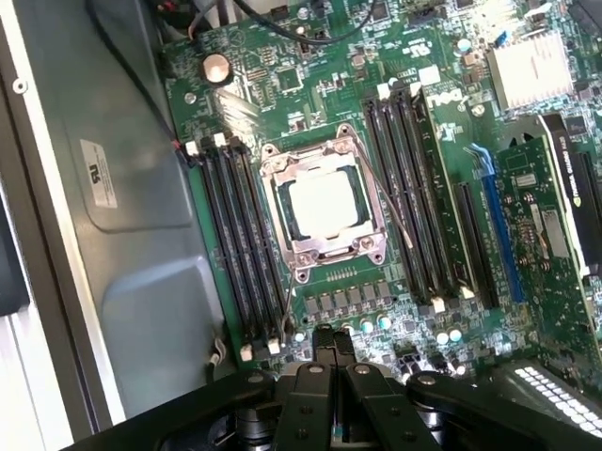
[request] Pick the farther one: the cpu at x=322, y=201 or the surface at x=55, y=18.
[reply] the cpu at x=322, y=201
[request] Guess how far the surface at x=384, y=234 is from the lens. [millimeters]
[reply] ~258 millimeters
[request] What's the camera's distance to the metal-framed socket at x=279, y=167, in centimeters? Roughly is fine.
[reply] ~26 centimeters
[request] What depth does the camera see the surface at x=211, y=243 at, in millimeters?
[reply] ~270 millimeters
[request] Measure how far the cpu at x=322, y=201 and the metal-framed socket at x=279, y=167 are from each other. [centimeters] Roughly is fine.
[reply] ~4 centimeters
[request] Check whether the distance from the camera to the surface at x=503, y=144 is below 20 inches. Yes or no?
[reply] yes
